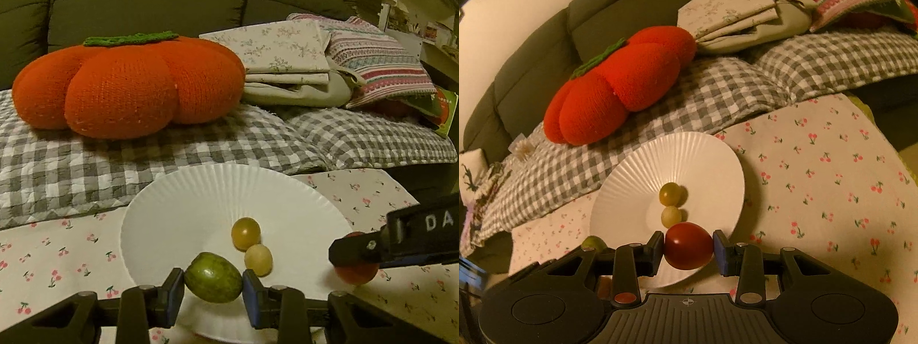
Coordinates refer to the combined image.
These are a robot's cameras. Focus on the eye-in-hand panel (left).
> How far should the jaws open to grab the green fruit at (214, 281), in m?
approximately 0.031 m
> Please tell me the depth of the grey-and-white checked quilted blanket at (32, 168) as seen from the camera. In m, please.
approximately 0.265 m
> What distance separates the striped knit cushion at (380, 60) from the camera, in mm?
approximately 490 mm
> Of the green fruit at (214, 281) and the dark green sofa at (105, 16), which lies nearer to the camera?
the green fruit
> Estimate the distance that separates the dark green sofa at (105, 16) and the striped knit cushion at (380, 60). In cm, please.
approximately 72.0 cm
